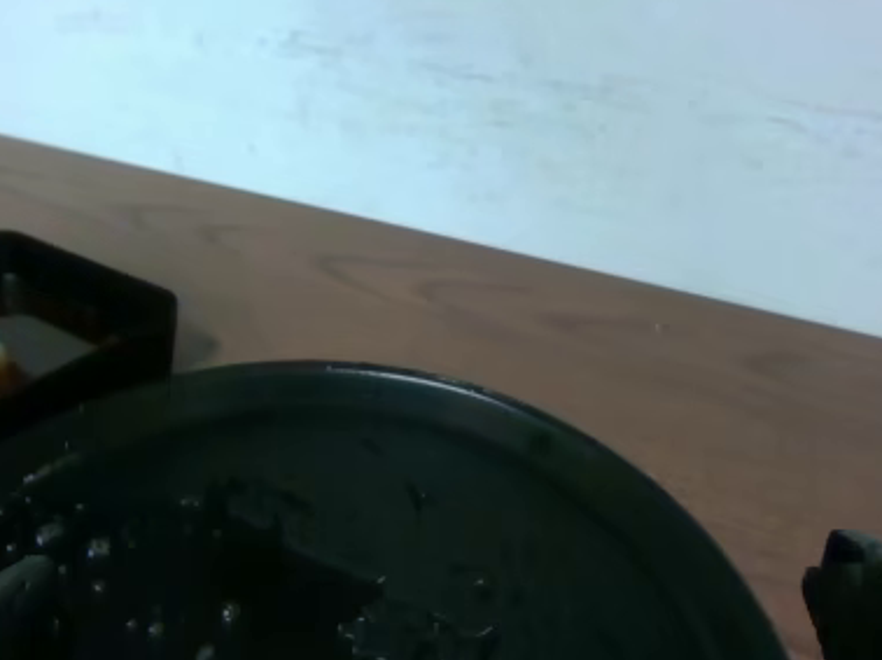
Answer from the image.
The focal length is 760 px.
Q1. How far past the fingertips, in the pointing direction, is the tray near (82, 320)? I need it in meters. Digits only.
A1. 0.364

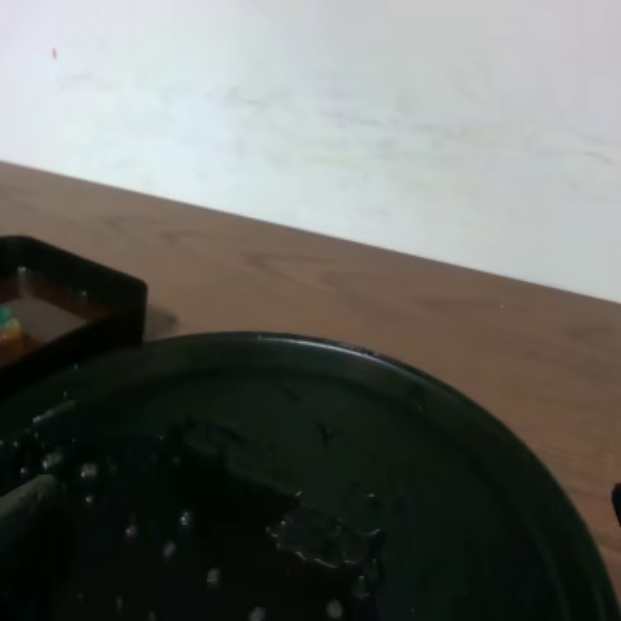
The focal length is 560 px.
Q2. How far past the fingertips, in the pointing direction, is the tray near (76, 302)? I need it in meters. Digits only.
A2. 0.363

